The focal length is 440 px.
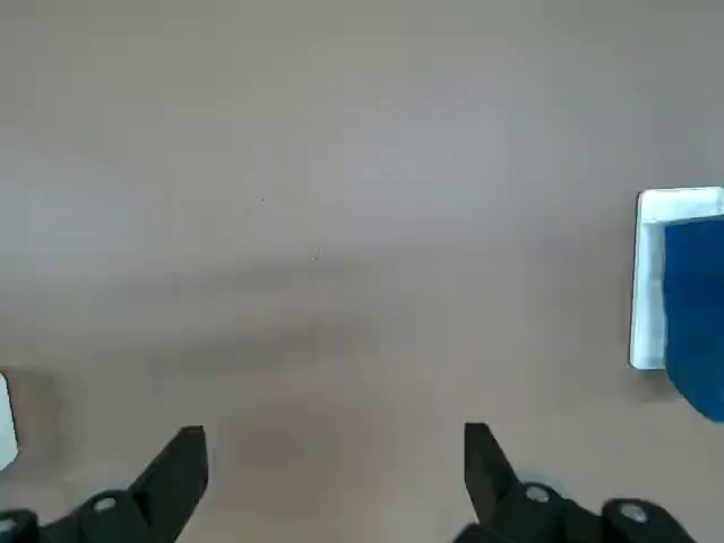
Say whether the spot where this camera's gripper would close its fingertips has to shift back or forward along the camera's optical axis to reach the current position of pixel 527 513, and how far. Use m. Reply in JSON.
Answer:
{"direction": "back", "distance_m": 0.066}

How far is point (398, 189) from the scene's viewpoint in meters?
0.559

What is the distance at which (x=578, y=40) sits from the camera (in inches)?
20.92

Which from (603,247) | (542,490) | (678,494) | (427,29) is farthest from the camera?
(678,494)

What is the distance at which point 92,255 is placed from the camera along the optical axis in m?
0.572

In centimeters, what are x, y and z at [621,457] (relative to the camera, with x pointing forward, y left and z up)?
(60.7, -36.1, -25.7)

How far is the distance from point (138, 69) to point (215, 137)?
124 mm

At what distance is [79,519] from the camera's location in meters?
0.092

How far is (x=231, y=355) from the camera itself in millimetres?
591

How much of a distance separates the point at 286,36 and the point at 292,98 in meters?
0.074

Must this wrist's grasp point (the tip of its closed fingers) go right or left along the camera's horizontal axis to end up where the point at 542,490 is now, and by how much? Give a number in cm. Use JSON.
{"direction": "right", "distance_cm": 4.8}

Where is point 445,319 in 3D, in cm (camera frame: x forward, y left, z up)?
(58.2, -10.8, -6.1)

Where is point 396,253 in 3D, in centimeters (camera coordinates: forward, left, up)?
(57.1, -4.3, 2.5)

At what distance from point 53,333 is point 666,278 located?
810 mm

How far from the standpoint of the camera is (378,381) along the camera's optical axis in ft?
1.950

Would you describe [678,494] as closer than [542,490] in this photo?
No

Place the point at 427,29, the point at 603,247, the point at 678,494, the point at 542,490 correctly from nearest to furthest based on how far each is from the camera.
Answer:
the point at 542,490, the point at 427,29, the point at 603,247, the point at 678,494

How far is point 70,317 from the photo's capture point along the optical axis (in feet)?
1.919

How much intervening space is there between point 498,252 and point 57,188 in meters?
0.577

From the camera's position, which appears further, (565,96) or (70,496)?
(70,496)

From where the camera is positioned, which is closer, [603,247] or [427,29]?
[427,29]

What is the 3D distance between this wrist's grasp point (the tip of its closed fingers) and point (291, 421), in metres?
0.481

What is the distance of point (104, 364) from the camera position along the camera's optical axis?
0.594m

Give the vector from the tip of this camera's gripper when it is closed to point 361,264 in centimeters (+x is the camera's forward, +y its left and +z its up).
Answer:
(41.7, -0.6, 6.7)

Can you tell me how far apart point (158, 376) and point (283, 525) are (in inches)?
10.94

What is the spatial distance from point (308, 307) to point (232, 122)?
254 millimetres

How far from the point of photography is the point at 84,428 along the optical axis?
0.607 meters
